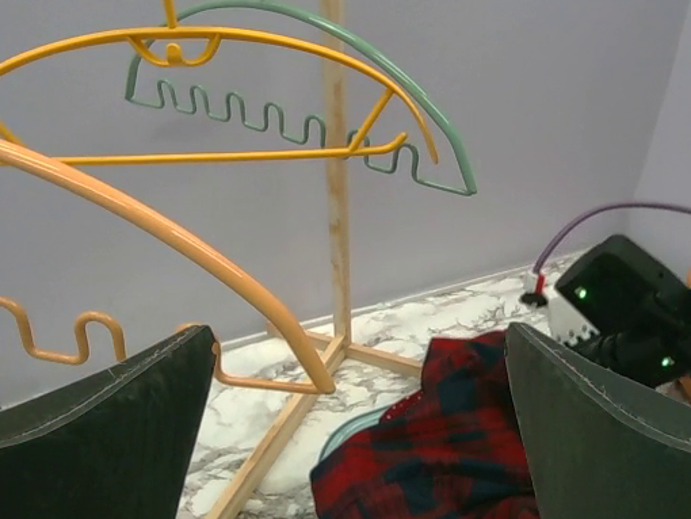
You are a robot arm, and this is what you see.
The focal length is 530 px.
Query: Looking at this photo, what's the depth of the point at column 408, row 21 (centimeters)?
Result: 71.4
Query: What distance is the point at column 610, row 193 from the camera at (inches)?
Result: 40.2
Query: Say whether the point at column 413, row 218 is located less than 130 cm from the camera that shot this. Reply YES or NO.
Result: YES
